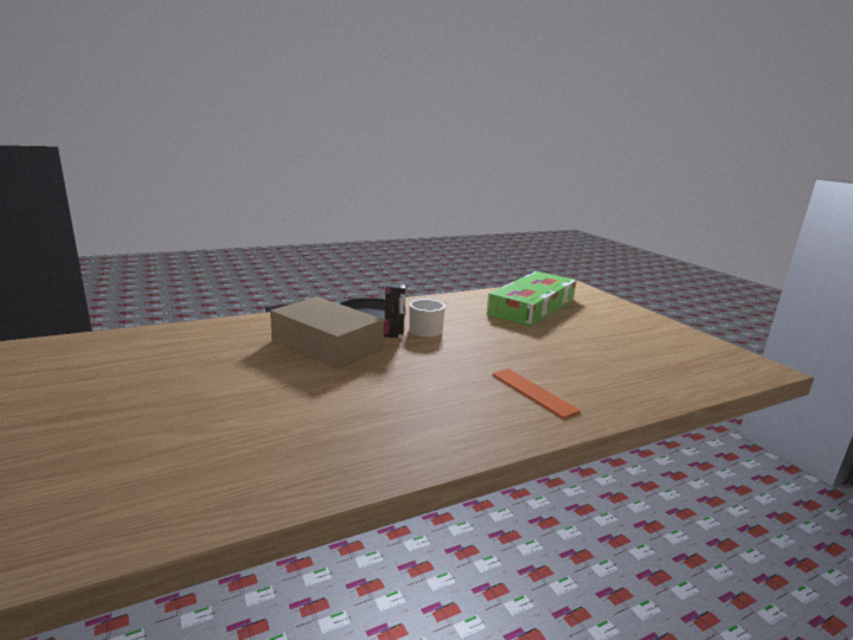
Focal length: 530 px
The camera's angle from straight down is 69 deg.
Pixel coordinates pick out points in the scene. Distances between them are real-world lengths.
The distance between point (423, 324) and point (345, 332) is 6.1 in.
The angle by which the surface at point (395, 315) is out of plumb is 0 deg.
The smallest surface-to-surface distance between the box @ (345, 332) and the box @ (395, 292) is 1.4 in.
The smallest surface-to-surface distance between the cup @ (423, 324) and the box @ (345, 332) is 3.0 in.
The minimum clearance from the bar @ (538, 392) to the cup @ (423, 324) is 5.7 in.
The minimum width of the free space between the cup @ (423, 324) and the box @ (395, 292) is 0.5 in.
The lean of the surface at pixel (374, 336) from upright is 0 deg.
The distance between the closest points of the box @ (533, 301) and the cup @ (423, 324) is 4.3 in.
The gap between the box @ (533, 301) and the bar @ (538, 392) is 7.1 in.
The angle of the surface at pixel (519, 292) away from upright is 90 deg.
